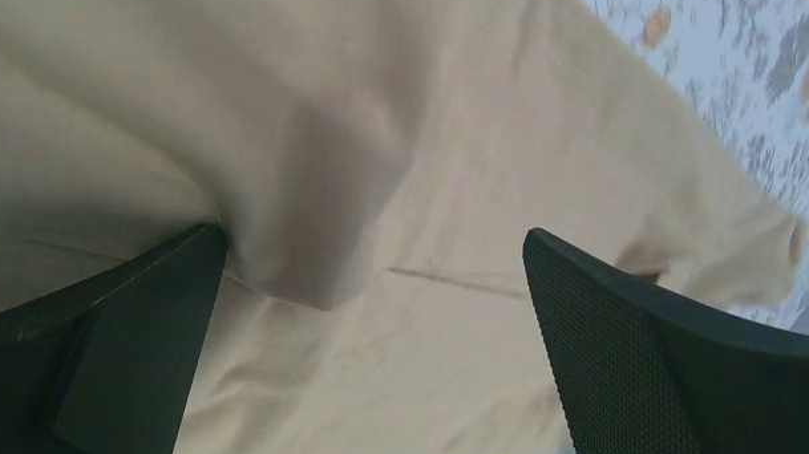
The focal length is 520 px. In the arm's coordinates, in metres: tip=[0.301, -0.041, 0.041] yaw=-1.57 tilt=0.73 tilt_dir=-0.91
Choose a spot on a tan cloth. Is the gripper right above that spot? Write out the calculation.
Tan cloth: at (314, 51)
Where the gripper would land: (333, 210)
Offset right in the picture ≈ -0.002 m
Offset up in the picture ≈ 0.049 m
Picture right, in the arm's axes = (cos(yaw), sin(yaw)) = (cos(-1.57), sin(-1.57)) = (0.001, -1.000)
Picture up, in the arm's axes = (-sin(yaw), cos(yaw)) = (1.000, 0.001)
Move = offset right * picture right + offset up * picture up = -0.002 * (0.001, -1.000) + 0.049 * (1.000, 0.001) = (0.049, 0.002) m
New position = tip + move = (0.301, -0.041) + (0.049, 0.002) = (0.350, -0.039) m
Distance to move = sqrt(0.049^2 + 0.002^2) = 0.049 m
Lined up (within 0.02 m)? 0.049 >= 0.02, so no
